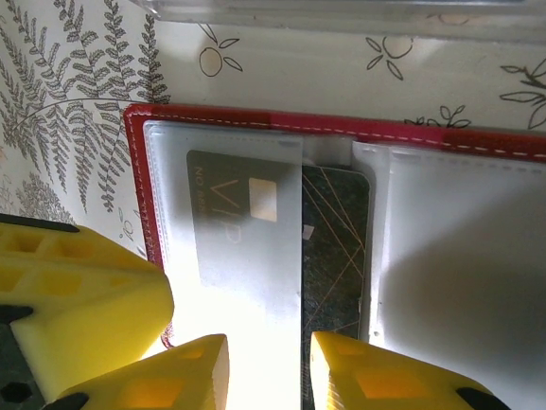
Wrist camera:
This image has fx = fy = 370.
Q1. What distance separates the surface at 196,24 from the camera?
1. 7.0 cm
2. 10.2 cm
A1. 2.

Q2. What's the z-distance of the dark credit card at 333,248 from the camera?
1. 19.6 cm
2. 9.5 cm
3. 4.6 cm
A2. 2.

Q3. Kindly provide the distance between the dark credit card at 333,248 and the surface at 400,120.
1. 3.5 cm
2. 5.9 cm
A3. 1.

